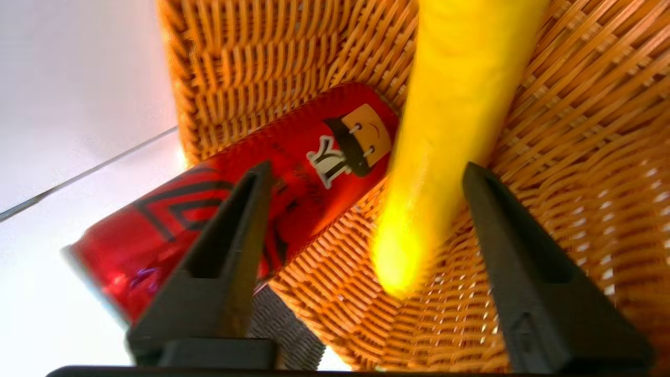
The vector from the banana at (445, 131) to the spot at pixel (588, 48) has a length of 5.4 cm.
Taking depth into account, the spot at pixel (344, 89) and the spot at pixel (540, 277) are 12.5 cm apart.
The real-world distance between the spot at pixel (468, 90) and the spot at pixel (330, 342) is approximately 19.0 cm.
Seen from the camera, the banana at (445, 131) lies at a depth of 12.5 cm.
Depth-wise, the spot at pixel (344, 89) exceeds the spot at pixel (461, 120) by 5.2 cm.
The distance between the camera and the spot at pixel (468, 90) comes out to 11.2 cm.
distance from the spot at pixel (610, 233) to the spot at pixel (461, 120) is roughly 5.9 cm
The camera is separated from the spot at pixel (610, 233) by 10.6 cm.
